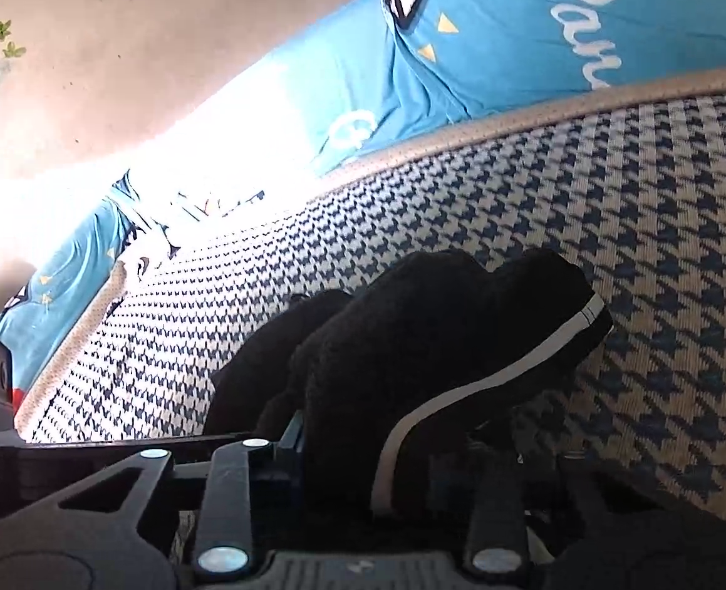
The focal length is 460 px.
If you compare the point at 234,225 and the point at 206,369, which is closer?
the point at 206,369

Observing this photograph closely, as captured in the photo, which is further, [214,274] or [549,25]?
[214,274]

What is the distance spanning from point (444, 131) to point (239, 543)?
42.9cm

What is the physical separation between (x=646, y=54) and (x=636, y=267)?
216 mm

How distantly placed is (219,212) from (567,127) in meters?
0.565

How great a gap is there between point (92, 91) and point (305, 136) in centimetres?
90.8

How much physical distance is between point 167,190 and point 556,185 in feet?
2.290

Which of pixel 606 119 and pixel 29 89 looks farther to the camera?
pixel 29 89

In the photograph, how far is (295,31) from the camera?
4.629ft

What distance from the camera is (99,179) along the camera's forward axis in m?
1.088

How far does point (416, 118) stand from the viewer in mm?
450

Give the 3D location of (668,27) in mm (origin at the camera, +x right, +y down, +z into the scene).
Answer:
(243, -217, 267)

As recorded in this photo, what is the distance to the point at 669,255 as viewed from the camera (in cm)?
20.6

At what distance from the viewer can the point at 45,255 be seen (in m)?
1.011

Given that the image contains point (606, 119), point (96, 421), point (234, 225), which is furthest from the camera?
point (234, 225)

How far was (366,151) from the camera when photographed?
509 millimetres

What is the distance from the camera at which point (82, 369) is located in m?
0.648

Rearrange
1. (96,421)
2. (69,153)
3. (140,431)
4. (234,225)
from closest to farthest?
1. (140,431)
2. (96,421)
3. (234,225)
4. (69,153)

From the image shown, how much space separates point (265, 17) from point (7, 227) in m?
1.032

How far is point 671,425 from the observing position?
156 millimetres

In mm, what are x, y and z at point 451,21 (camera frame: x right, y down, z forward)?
(82, -254, 375)

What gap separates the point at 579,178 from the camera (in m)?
0.286

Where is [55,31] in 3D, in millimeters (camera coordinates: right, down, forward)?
(-850, -746, 936)
